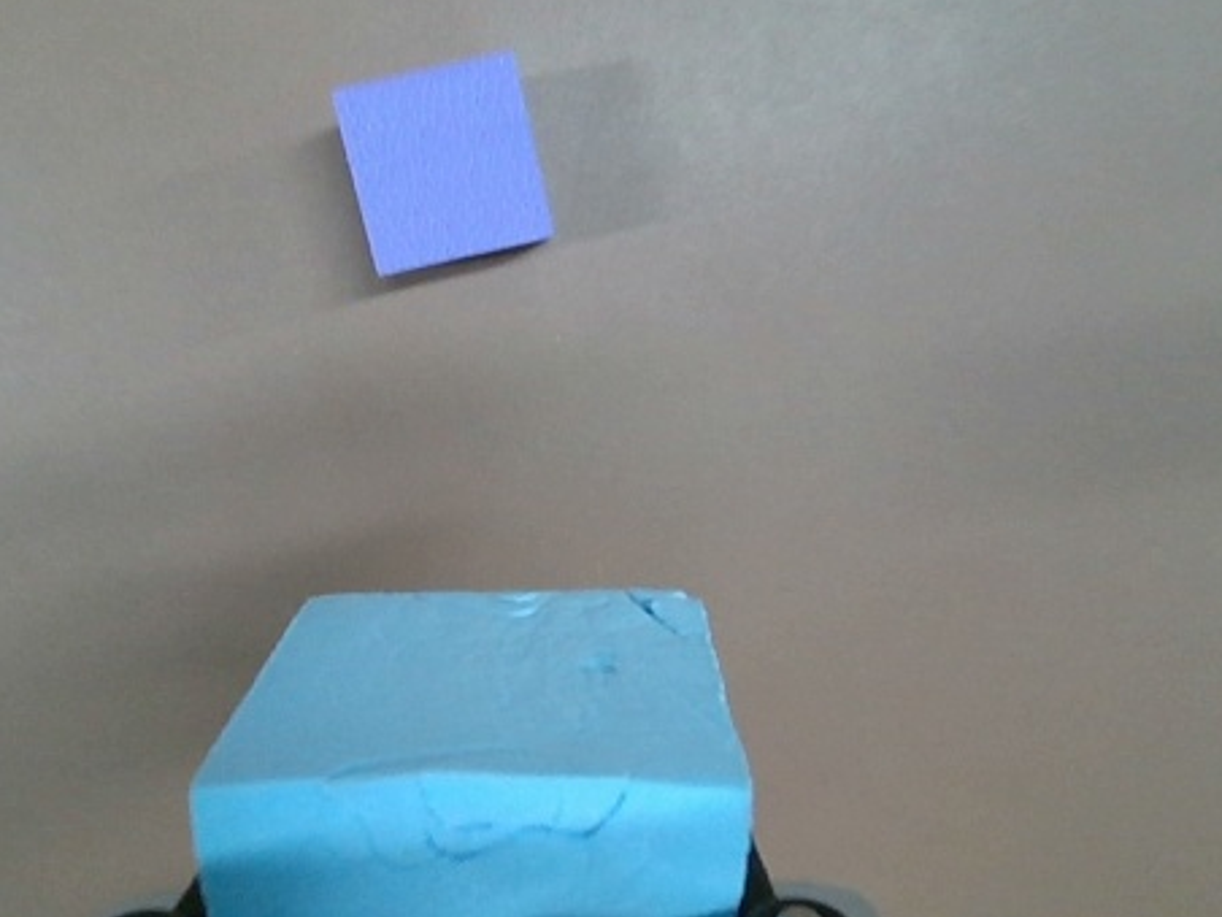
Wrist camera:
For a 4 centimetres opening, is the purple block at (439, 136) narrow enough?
No.
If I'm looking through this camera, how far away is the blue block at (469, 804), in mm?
~112 millimetres.
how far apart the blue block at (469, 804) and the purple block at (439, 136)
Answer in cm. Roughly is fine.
~25 centimetres.
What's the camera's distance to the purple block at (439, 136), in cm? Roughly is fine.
~33 centimetres.
